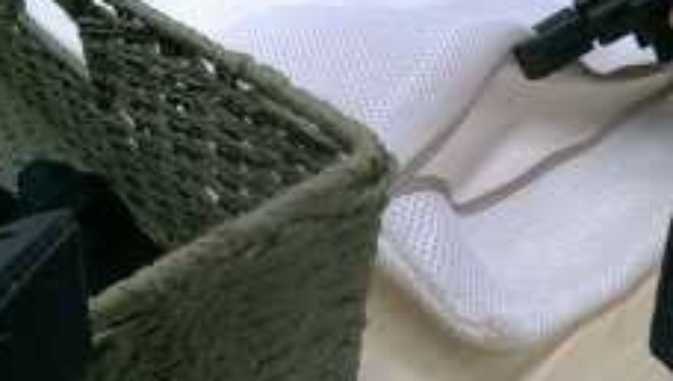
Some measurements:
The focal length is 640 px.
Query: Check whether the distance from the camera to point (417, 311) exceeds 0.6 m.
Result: No
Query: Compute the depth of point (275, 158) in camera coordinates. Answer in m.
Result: 0.176 m
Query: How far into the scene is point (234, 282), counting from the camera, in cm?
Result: 13.1 cm
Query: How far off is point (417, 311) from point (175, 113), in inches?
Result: 5.1 in
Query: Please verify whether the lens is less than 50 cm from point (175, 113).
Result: Yes
